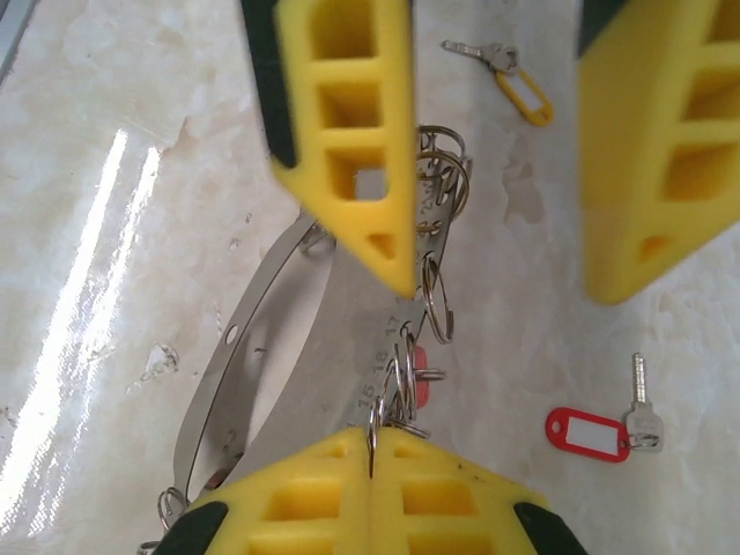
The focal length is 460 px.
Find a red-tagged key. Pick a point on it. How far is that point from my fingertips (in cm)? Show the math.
Where the fingertips would meet: at (373, 454), depth ≈ 9.3 cm
Red-tagged key: at (579, 433), depth ≈ 23.8 cm
Ahead = object depth - fingertip depth = 23.8 - 9.3 = 14.5 cm
Right of the fingertips ≈ 11.0 cm
Down from the fingertips ≈ 4.4 cm
Distance = sqrt(ahead^2 + right^2 + down^2) = sqrt(14.5^2 + 11.0^2 + 4.4^2) = 18.7 cm
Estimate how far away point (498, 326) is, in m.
0.24
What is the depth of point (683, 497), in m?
0.24
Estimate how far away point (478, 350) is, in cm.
23.9
